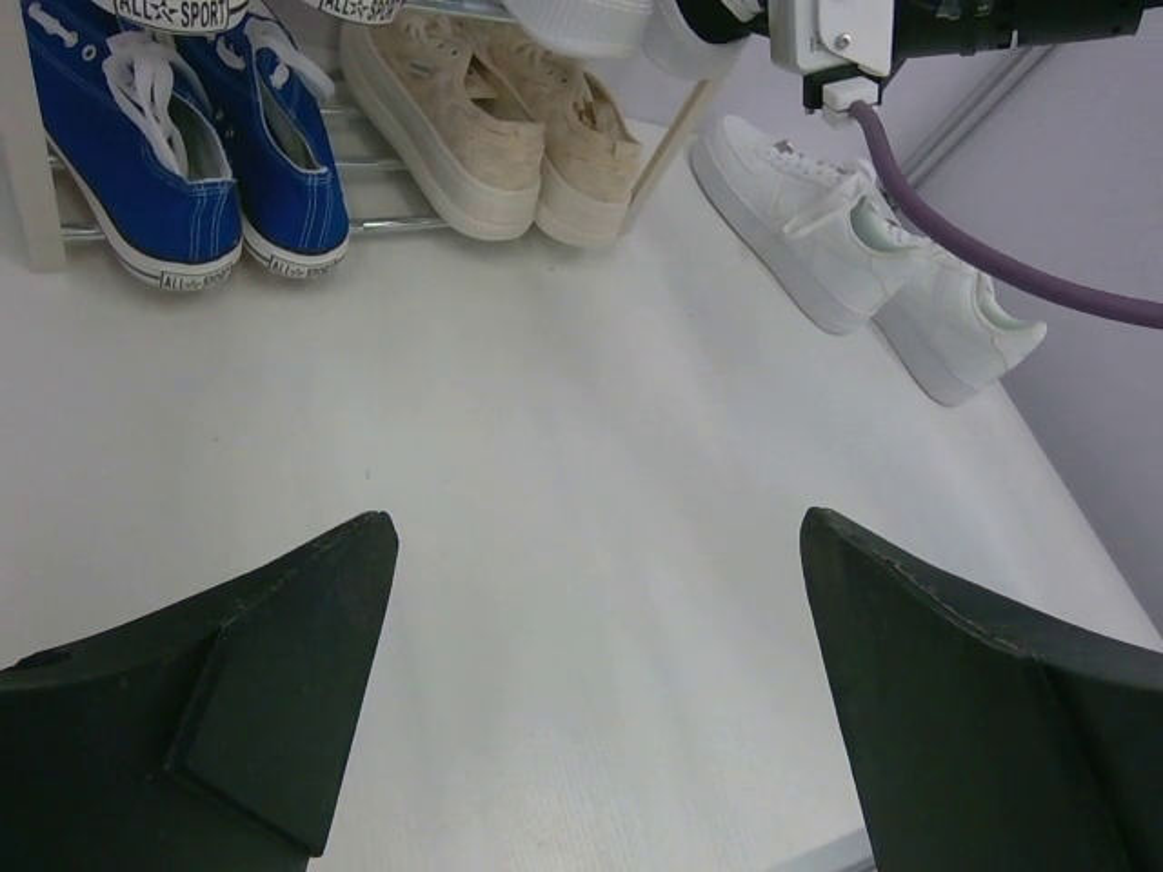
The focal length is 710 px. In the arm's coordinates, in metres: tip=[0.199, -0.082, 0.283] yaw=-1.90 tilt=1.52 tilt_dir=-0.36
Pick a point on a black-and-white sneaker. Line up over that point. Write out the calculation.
Black-and-white sneaker: pixel (696, 37)
Going straight down, the gripper lands at: (372, 772)
Error right in the image: about 0.082 m
Error up in the image: about 0.378 m
Image right, in the arm's axes = (cos(yaw), sin(yaw)) = (cos(-1.90), sin(-1.90)) = (-0.323, -0.946)
Image up, in the arm's axes = (-sin(yaw), cos(yaw)) = (0.946, -0.323)
Move = error right * image right + error up * image up = 0.082 * (-0.323, -0.946) + 0.378 * (0.946, -0.323) = (0.331, -0.200) m
Target = tip + move = (0.199, -0.082) + (0.331, -0.200) = (0.530, -0.282) m
Length of the move = sqrt(0.331^2 + (-0.200)^2) = 0.387 m
Lined up before the move (within 0.02 m)? 0.387 >= 0.02, so no
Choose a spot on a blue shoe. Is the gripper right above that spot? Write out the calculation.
Blue shoe: pixel (122, 100)
Going straight down, the gripper lands at: (372, 772)
Error right in the image: about -0.207 m
Error up in the image: about 0.292 m
Image right, in the arm's axes = (cos(yaw), sin(yaw)) = (cos(-1.90), sin(-1.90)) = (-0.323, -0.946)
Image up, in the arm's axes = (-sin(yaw), cos(yaw)) = (0.946, -0.323)
Move = error right * image right + error up * image up = -0.207 * (-0.323, -0.946) + 0.292 * (0.946, -0.323) = (0.343, 0.102) m
Target = tip + move = (0.199, -0.082) + (0.343, 0.102) = (0.542, 0.020) m
Length of the move = sqrt(0.343^2 + 0.102^2) = 0.358 m
Lined up (within 0.02 m)? 0.358 >= 0.02, so no
